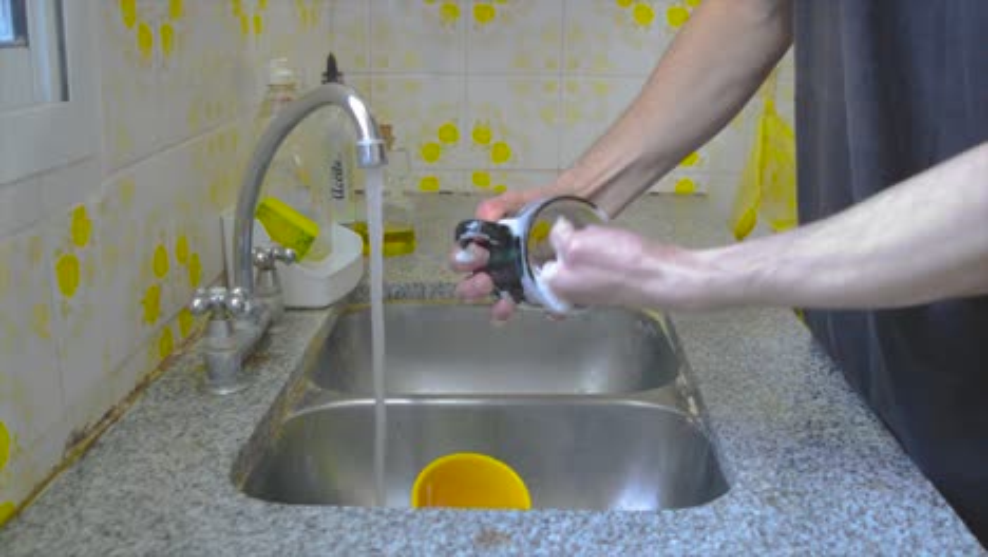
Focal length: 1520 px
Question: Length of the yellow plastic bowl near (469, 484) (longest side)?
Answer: Around 10 cm, longest side.

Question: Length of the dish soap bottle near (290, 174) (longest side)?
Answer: Around 23 cm, longest side.

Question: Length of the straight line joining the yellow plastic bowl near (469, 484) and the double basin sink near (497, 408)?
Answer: Just about 14 cm.

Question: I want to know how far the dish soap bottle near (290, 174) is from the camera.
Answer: I'd estimate 175 cm.

